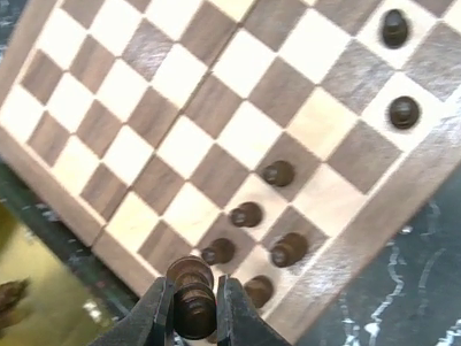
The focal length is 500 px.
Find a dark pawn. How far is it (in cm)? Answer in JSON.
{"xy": [396, 23], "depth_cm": 25.0}
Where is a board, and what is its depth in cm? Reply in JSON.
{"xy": [199, 64], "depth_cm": 30.1}
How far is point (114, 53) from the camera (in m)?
0.322
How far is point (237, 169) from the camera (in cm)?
29.9
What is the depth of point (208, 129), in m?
0.303
